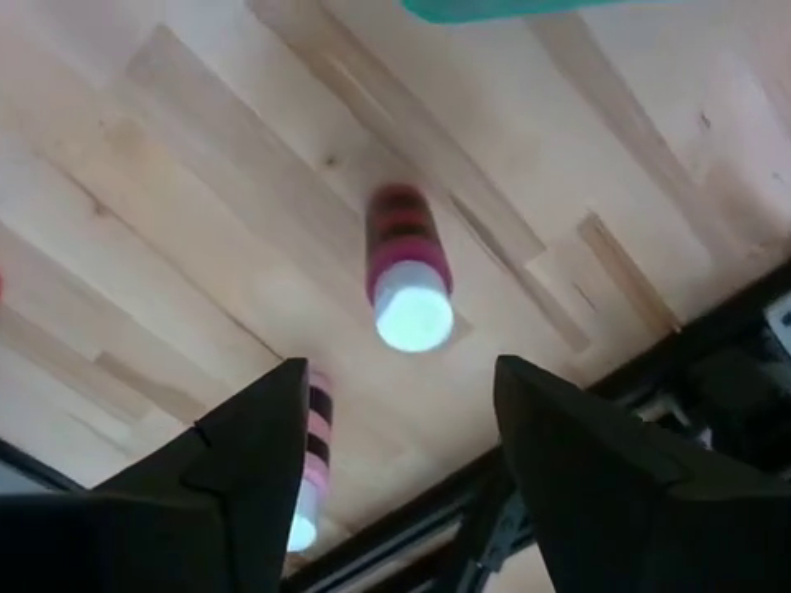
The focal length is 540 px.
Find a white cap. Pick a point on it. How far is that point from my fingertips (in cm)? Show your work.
Where the fingertips would meet: pixel (414, 386), depth ≈ 10.9 cm
White cap: pixel (411, 298), depth ≈ 18.2 cm
Ahead = object depth − fingertip depth = 18.2 − 10.9 = 7.3 cm
Right of the fingertips ≈ 0.6 cm
Down from the fingertips ≈ -1.7 cm
Distance = √(ahead² + right² + down²) = √(7.3² + 0.6² + (-1.7)²) = 7.5 cm
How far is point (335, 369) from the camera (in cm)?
32.2
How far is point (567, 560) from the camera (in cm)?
8.0
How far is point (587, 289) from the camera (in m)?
0.29
